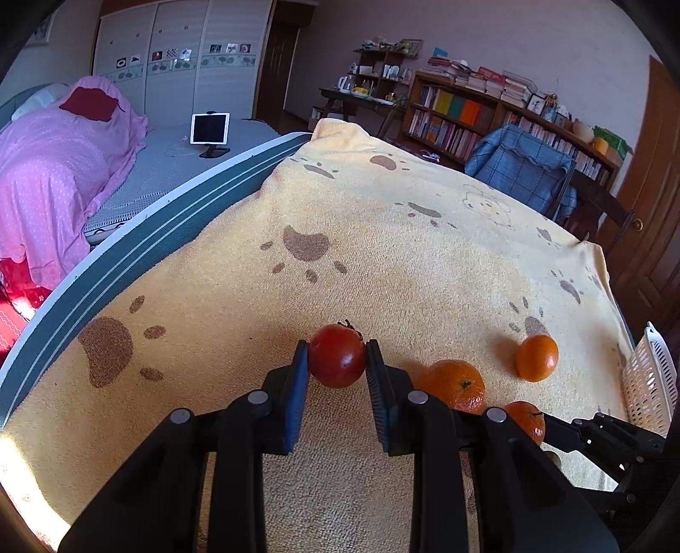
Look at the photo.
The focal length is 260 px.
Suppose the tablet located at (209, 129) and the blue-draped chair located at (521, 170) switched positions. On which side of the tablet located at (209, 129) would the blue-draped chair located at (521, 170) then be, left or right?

left

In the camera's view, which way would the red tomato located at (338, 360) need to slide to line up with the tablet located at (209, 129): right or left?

left

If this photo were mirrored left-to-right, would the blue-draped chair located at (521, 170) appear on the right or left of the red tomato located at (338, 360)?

left

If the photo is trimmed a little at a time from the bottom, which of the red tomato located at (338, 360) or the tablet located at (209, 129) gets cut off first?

the red tomato

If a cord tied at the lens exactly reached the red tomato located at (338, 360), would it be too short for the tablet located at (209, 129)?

yes

